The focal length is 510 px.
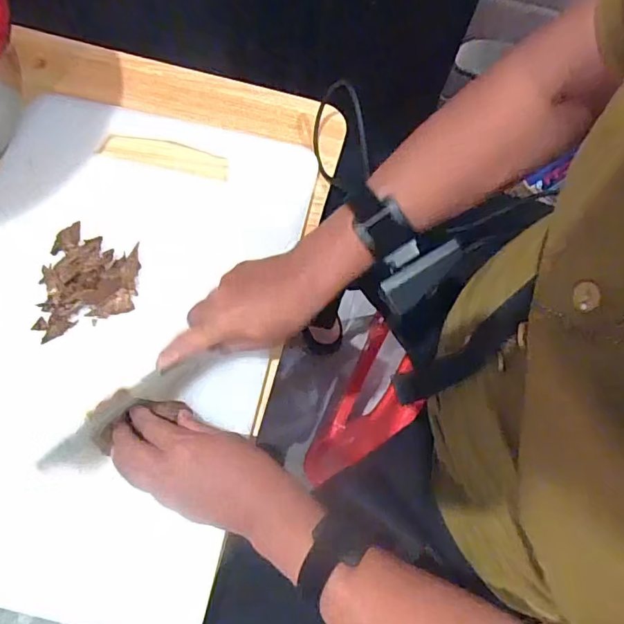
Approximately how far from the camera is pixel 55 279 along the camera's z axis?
1.575 ft

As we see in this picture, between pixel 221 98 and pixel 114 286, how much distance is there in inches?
9.91

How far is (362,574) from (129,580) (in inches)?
9.03

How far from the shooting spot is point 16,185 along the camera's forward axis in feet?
1.71

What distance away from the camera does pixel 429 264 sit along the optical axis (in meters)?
0.38

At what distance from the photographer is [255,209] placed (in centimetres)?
51.1

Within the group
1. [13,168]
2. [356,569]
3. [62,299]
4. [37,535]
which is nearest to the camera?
[356,569]

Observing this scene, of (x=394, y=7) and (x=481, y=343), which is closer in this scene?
(x=481, y=343)

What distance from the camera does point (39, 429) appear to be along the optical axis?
463 mm

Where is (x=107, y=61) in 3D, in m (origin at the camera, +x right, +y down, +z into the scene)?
(-0.236, -0.289, 0.584)

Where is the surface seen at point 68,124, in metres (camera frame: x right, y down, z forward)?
(-0.259, -0.200, 0.537)

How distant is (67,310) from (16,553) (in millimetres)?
213

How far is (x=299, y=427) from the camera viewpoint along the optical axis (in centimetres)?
105.9

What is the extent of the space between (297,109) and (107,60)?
23.0 centimetres

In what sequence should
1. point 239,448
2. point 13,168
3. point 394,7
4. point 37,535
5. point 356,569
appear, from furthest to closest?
point 394,7, point 13,168, point 37,535, point 239,448, point 356,569

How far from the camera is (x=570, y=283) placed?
22.2cm

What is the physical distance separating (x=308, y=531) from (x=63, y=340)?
0.30m

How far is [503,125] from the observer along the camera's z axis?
325 millimetres

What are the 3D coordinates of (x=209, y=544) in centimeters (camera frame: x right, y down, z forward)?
(-8.9, 20.3, 44.0)

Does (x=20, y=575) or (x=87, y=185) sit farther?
(x=87, y=185)

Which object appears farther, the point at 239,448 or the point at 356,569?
the point at 239,448

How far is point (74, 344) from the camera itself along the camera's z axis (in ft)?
1.57

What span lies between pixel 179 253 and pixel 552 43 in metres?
0.36
